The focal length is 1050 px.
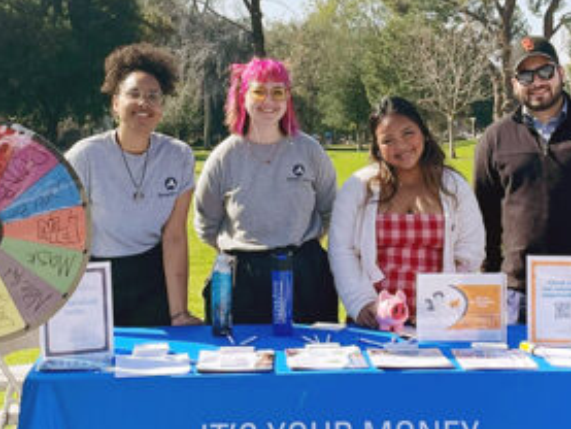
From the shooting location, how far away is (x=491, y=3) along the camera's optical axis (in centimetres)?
4230

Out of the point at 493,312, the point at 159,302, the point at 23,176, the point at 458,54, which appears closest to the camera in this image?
the point at 23,176

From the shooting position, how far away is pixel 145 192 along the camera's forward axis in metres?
4.06

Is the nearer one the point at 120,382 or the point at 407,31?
the point at 120,382

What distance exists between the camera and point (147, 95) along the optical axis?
4.04 meters

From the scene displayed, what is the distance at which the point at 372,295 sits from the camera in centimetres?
378

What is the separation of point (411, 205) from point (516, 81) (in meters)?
0.72

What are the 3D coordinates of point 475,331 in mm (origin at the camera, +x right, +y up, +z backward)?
(616, -379, -3403)

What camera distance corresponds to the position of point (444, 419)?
121 inches

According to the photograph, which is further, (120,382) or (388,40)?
(388,40)

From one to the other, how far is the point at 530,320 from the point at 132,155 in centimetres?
164

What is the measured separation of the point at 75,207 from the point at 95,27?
105 ft

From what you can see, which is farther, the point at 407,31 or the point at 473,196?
the point at 407,31

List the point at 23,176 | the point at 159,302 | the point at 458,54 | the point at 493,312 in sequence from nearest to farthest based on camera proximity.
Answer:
the point at 23,176
the point at 493,312
the point at 159,302
the point at 458,54

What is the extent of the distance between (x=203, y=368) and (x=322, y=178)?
1.22m

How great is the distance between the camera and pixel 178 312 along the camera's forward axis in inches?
157

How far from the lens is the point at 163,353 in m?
3.31

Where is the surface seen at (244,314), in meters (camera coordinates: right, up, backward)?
(-0.16, -0.38, -3.97)

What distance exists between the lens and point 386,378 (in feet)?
10.1

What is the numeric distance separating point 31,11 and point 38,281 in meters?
31.8

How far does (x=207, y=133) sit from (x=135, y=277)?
115 feet

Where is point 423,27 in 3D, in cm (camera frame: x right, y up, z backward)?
(535, 721, -4075)

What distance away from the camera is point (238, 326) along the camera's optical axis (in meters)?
3.83
